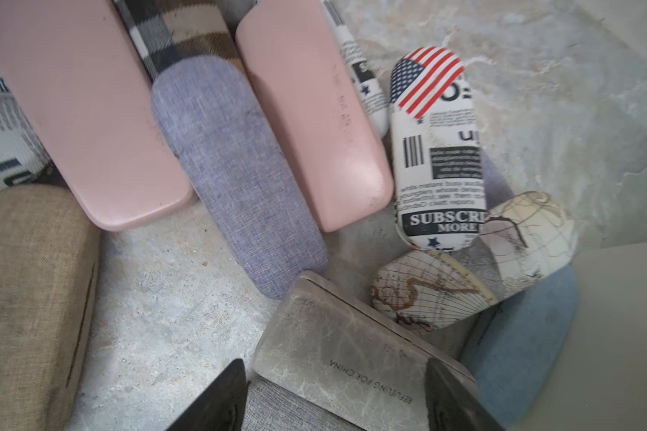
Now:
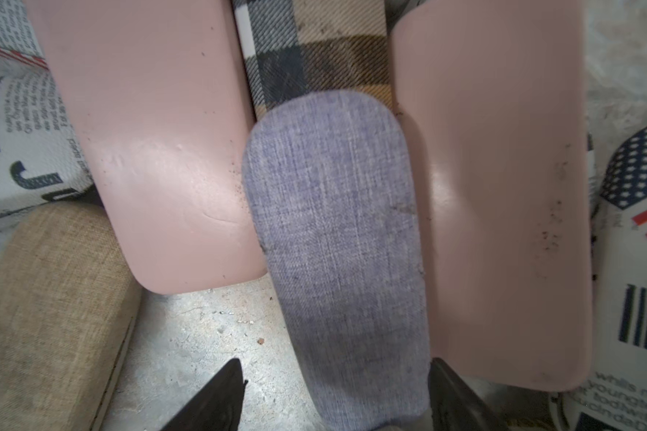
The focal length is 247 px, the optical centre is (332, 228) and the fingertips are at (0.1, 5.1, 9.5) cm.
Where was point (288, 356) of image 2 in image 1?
[229, 269]
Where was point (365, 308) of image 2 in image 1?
[251, 179]
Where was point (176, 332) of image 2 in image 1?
[135, 275]
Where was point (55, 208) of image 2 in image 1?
[16, 188]
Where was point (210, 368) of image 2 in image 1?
[169, 294]
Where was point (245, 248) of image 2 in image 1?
[172, 177]
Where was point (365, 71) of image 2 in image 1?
[220, 52]
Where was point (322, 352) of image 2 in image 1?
[235, 218]
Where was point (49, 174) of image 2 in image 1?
[9, 160]
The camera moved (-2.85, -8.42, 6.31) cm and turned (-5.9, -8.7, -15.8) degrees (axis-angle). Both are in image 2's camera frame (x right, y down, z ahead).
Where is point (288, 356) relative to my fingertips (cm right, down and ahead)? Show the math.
In image 1: (229, 269)
Lens distortion: small
With the camera's turn undone = (229, 269) rotated by (5.9, 8.7, 15.8) degrees = (267, 219)
Parallax in y = 219 - 356 = -137 px
Pixels from centre = 219 - 228 = -9 px
Depth = (focal length * move down - pixels from centre * move ahead) / parallax = (247 * (-8.42) - (-9) * 6.31) / (-137) = (-2079.74 - (-56.79)) / (-137) = -2022.95 / (-137) = 14.8 cm
Right of the camera ≈ -2.6 cm
Down from the camera ≈ 7.1 cm
From the fingertips = (right, down, depth) - fingertips = (-2.6, 7.1, 14.8) - (0.1, 5.1, 9.5) = (-2.7, 2.0, 5.3) cm
If I closed now, would that point be between the fingertips? no
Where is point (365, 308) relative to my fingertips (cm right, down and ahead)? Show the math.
In image 1: (251, 179)
Lens distortion: small
With the camera's turn undone = (251, 179) rotated by (5.9, 8.7, 15.8) degrees = (308, 139)
Parallax in y = 139 - 308 = -169 px
Pixels from centre = 139 - 228 = -89 px
Depth = (focal length * move down - pixels from centre * move ahead) / parallax = (247 * (-8.42) - (-89) * 6.31) / (-169) = (-2079.74 - (-561.59)) / (-169) = -1518.15 / (-169) = 9.0 cm
Right of the camera ≈ 1.2 cm
Down from the camera ≈ 2.7 cm
From the fingertips = (right, down, depth) - fingertips = (1.2, 2.7, 9.0) - (0.1, 5.1, 9.5) = (1.1, -2.4, -0.5) cm
If I closed now, would that point be between the fingertips? no
